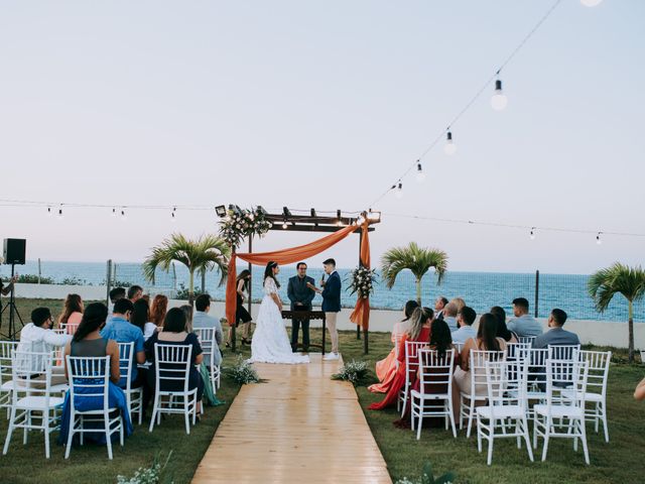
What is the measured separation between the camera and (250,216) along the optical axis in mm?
12016

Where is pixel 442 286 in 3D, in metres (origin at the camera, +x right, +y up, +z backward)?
(15.50, -5.77, -74.69)

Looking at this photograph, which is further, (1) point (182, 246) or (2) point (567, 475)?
(1) point (182, 246)

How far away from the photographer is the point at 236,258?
12.0 metres

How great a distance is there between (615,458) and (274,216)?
8253 mm

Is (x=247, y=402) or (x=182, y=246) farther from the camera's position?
(x=182, y=246)

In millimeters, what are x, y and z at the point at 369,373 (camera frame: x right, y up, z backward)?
(781, -2192, -9672)

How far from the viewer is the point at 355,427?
6.34 metres

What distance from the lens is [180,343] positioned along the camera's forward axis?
6.17 m

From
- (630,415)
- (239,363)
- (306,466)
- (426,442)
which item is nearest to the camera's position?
(306,466)

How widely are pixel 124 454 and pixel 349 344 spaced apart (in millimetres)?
8701

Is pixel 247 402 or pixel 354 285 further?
pixel 354 285

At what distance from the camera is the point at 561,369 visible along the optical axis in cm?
566

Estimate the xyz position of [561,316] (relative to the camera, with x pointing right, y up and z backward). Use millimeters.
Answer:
(2905, -899, -7043)

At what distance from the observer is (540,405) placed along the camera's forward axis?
5594mm

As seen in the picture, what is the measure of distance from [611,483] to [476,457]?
3.76ft

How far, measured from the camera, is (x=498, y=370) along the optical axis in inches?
245

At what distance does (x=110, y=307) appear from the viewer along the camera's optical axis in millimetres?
18625

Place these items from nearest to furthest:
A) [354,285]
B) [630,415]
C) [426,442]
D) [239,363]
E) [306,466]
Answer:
[306,466] < [426,442] < [630,415] < [239,363] < [354,285]

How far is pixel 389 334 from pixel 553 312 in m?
9.14

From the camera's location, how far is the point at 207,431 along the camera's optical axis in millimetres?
6156

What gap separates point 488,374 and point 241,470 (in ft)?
7.95

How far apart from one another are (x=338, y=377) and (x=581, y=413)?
442 cm
